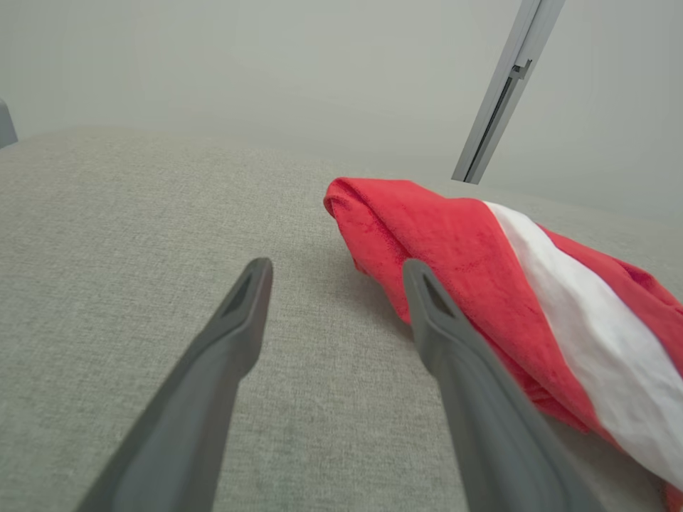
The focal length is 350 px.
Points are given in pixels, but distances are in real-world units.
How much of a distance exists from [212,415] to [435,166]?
754 mm

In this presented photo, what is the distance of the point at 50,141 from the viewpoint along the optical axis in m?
0.360

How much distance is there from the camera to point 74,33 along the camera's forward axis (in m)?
0.608

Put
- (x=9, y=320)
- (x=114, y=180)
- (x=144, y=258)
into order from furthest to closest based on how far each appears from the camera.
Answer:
(x=114, y=180)
(x=144, y=258)
(x=9, y=320)

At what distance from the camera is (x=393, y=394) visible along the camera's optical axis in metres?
0.181

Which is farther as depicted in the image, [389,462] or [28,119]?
[28,119]

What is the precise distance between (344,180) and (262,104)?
1.851 ft

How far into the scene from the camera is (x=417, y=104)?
0.669 m

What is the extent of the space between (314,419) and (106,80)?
0.778 m

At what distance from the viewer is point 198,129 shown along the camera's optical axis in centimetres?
70.5

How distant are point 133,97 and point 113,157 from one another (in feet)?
1.445

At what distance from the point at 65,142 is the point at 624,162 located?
0.969 meters

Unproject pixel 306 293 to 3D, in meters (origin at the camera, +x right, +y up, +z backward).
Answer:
(-0.022, -0.023, -0.224)

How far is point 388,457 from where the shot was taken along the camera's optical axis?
15.8 centimetres

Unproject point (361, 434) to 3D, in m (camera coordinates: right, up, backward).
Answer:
(0.010, -0.083, -0.164)

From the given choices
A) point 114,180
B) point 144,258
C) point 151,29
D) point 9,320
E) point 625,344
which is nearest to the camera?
point 625,344

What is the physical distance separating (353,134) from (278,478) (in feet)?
2.168

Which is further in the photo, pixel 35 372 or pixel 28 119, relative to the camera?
pixel 28 119

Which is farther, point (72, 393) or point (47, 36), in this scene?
point (47, 36)

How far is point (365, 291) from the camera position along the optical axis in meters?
0.233

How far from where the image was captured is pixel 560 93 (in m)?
0.648

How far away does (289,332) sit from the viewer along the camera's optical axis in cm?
19.9

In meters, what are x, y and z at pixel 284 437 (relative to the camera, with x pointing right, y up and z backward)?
(-0.025, -0.081, -0.158)
